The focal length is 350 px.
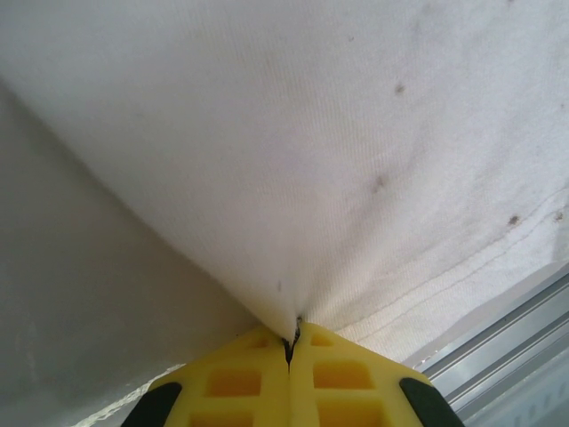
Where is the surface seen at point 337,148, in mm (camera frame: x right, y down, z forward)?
(14, -17, 90)

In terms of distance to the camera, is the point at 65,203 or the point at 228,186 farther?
the point at 228,186

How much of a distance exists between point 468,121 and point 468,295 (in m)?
0.063

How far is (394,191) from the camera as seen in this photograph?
0.102 metres

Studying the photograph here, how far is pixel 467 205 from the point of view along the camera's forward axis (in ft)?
0.378

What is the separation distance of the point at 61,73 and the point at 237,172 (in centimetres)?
3.8

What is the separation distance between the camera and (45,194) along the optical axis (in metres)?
0.060

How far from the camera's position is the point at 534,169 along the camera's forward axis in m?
0.119

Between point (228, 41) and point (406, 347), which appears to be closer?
point (228, 41)

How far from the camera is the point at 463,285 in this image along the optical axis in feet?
0.411

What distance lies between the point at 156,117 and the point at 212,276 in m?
0.039

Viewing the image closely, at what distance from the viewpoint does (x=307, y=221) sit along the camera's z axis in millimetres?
94

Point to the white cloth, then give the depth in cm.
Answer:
[293,178], 8.8 cm

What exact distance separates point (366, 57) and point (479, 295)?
97 millimetres

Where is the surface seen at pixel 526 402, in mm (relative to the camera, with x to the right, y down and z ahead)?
(127, 99, 181)

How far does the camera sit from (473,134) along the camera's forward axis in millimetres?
108

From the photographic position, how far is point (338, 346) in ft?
0.251
